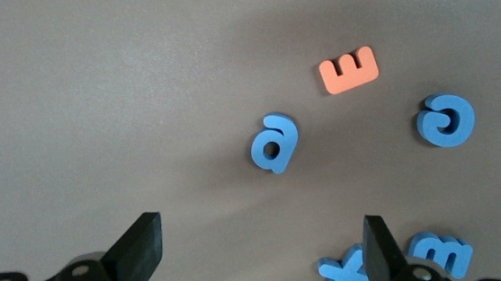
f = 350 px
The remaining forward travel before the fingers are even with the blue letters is 53 mm.
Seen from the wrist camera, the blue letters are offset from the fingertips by 4 mm to the right.
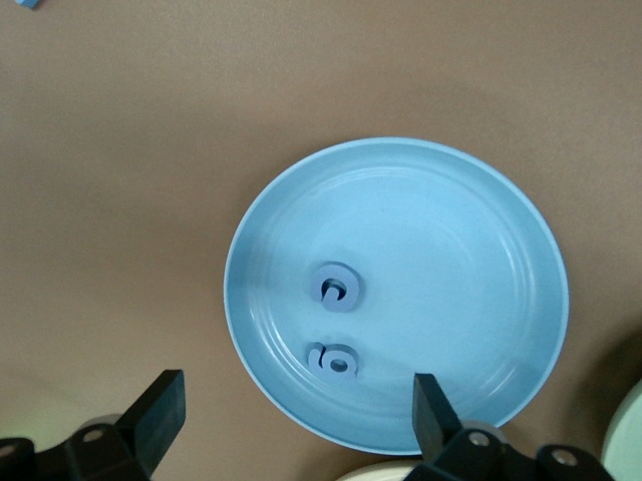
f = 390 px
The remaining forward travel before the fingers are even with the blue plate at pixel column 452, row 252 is 72 mm.
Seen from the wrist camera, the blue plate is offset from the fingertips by 87 mm to the right.
